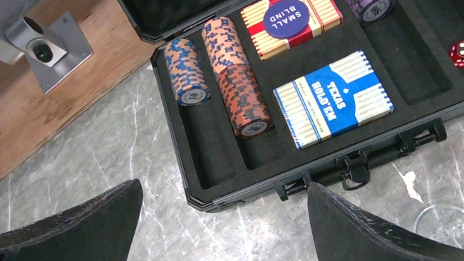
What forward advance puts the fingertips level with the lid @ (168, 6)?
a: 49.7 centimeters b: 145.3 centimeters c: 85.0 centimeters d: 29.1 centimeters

d

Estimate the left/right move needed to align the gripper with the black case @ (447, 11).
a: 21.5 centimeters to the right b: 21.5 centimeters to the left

a

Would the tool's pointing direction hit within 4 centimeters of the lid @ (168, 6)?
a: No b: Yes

a

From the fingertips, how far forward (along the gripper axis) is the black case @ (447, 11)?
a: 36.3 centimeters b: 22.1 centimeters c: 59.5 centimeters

b

